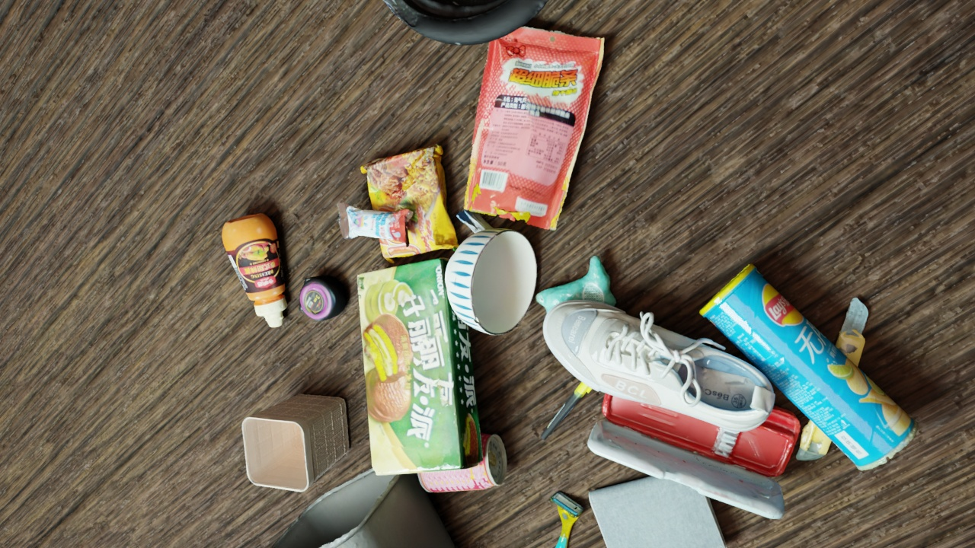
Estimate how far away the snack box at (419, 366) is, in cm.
81.3
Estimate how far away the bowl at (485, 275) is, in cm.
77.6
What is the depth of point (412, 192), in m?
0.804
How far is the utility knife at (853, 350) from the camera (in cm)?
71.6
